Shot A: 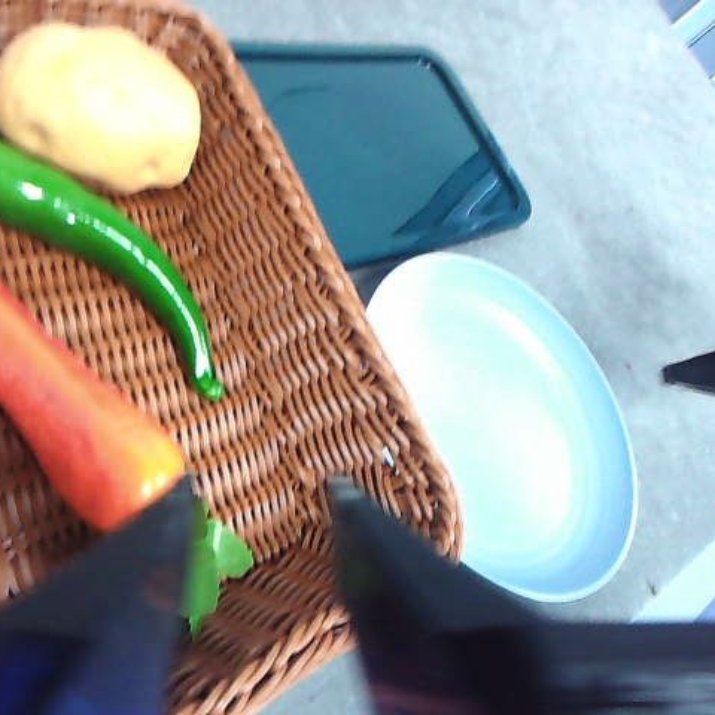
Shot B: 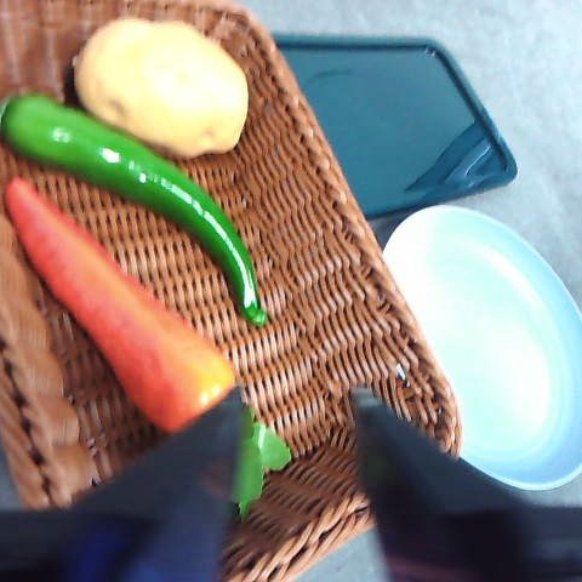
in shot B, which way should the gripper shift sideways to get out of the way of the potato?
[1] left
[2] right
2
